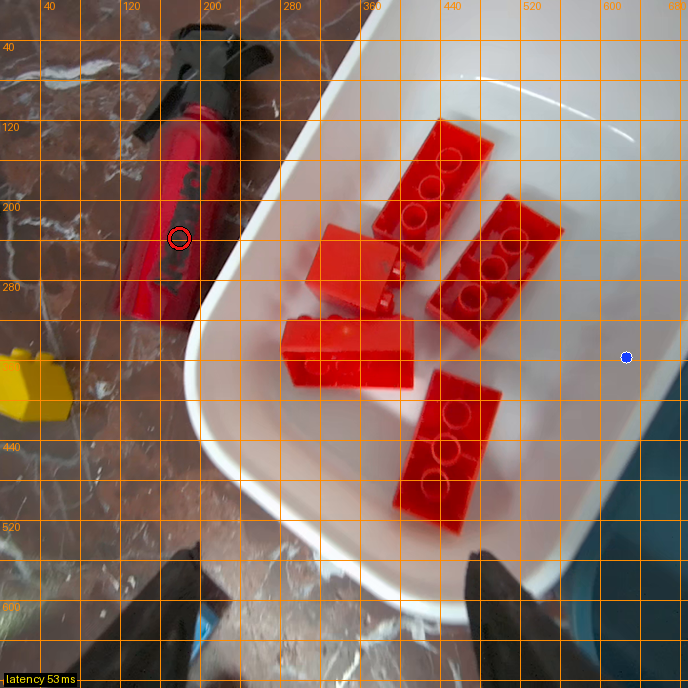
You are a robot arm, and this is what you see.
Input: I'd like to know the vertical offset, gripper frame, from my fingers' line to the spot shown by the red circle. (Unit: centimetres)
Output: Roughly 4.3 centimeters up.
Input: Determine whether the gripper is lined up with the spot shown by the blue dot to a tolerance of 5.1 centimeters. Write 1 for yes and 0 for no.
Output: 0
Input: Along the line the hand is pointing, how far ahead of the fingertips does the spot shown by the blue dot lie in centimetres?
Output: Close to 7.0 centimeters.
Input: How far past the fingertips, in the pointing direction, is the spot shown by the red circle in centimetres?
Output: 14.4 centimeters in the pointing direction.
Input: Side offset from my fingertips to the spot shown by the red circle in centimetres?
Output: Something like 7.5 centimeters to the left.
